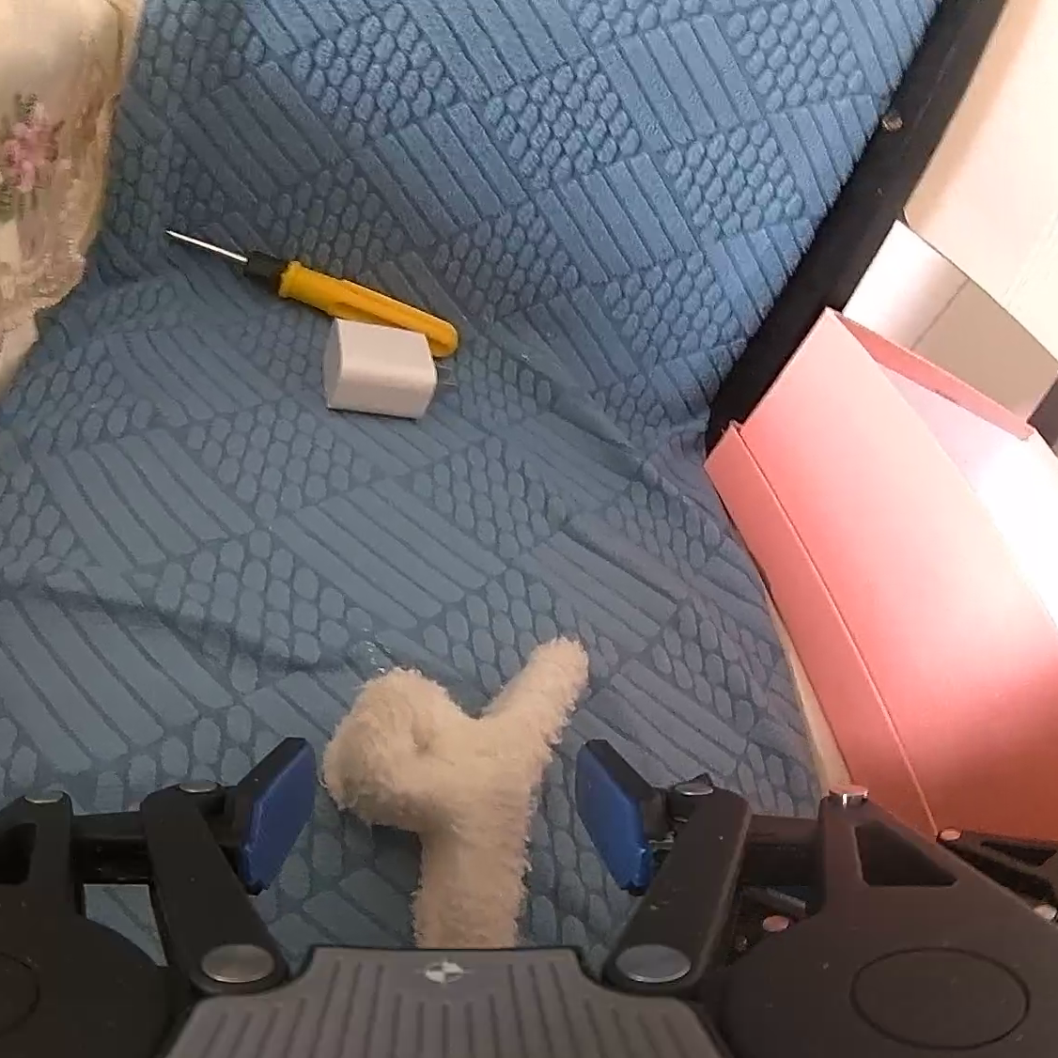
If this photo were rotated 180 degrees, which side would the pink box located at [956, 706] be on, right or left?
left

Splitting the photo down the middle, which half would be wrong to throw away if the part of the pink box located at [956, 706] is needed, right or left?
right

